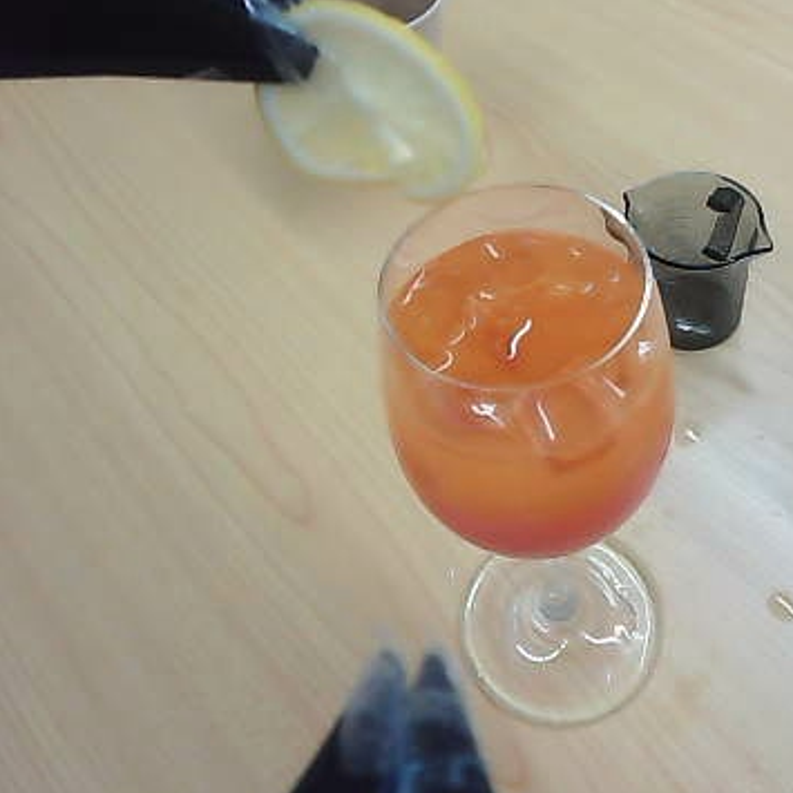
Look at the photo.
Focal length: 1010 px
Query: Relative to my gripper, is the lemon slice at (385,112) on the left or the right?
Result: left
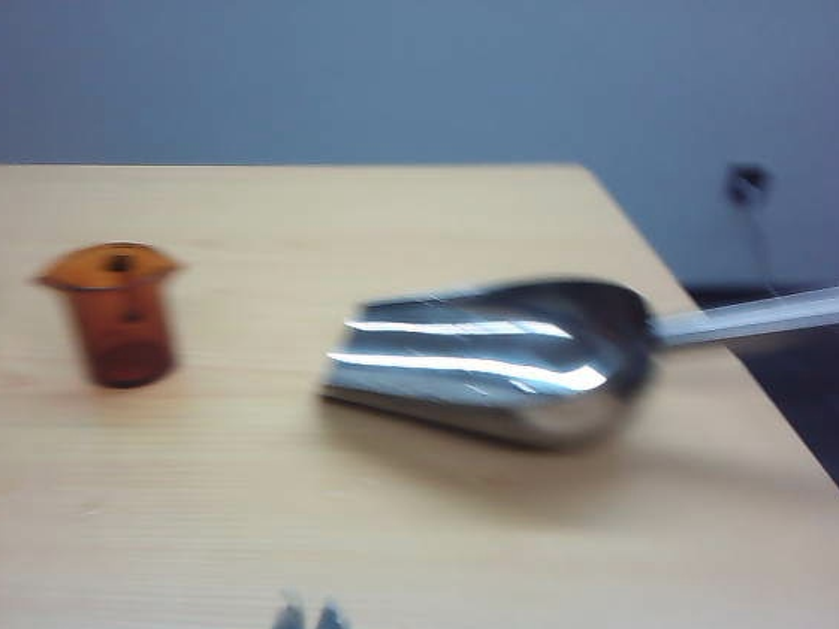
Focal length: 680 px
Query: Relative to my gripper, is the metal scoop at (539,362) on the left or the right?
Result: right
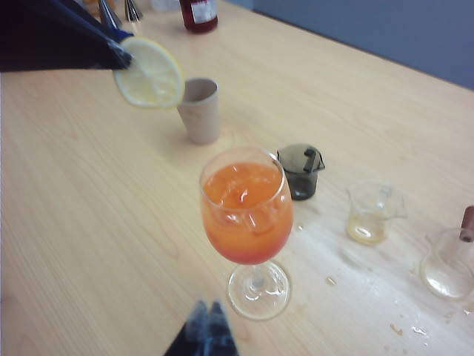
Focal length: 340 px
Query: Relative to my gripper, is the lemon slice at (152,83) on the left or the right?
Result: left
